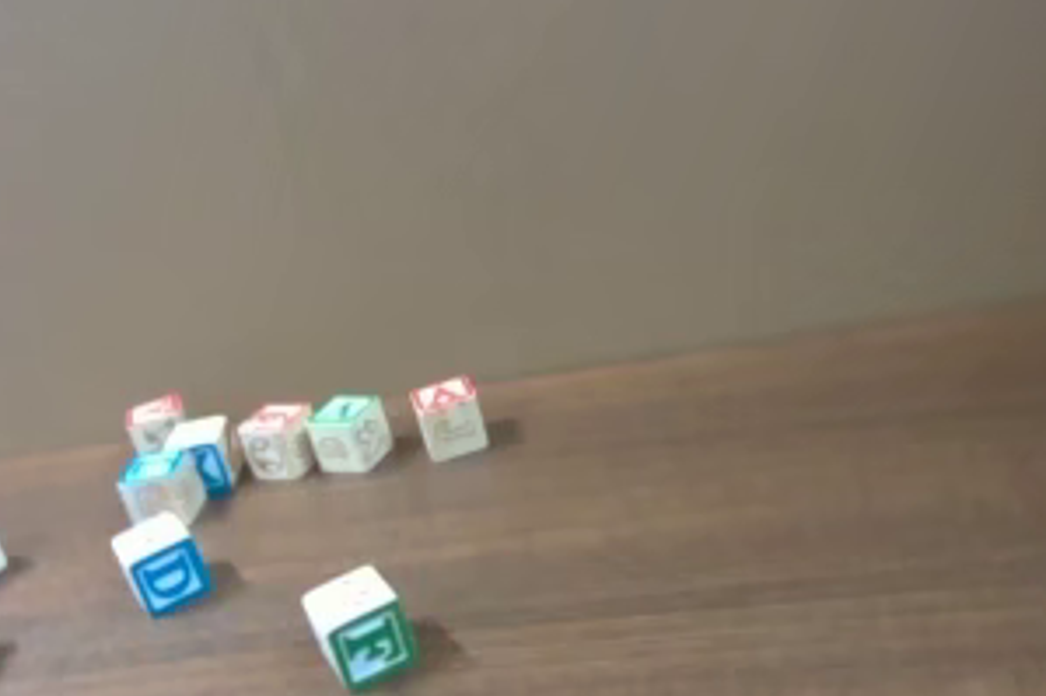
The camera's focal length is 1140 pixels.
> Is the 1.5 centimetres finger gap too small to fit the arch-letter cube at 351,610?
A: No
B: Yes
B
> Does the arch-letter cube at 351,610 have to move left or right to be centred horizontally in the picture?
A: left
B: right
B
